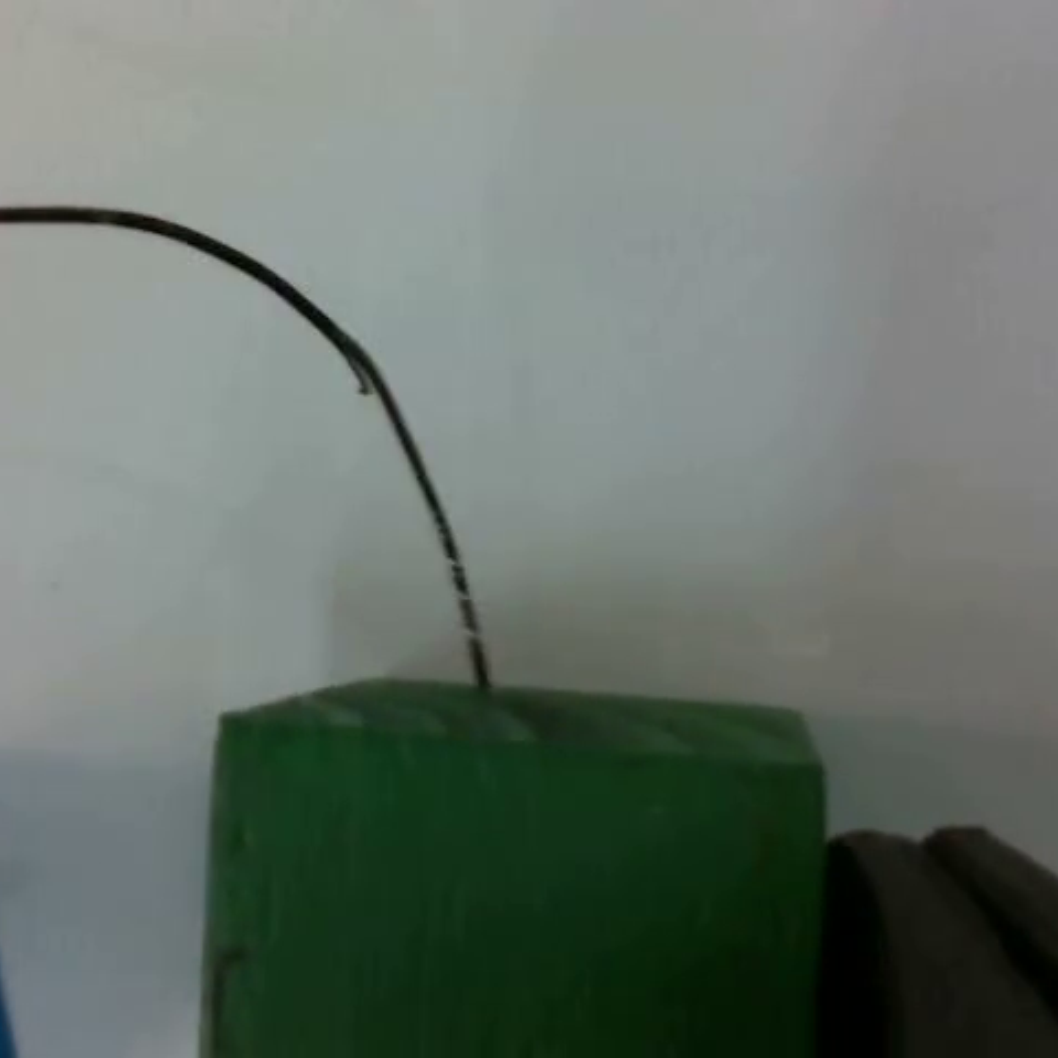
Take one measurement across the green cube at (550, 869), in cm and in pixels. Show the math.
Real size ≈ 4.9 cm
Edges: (210, 869), (823, 869)
Apparent size = 823 - 210 = 613 px
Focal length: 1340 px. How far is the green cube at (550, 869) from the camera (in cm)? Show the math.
Distance = focal length * real size / apparent size = 1340 * 4.9 / 613 = 10.7 cm
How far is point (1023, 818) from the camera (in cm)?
14.3
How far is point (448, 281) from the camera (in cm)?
15.9
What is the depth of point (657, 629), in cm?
15.2
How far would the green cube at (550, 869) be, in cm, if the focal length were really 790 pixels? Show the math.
Distance = focal length * real size / apparent size = 790 * 4.9 / 613 = 6.3 cm
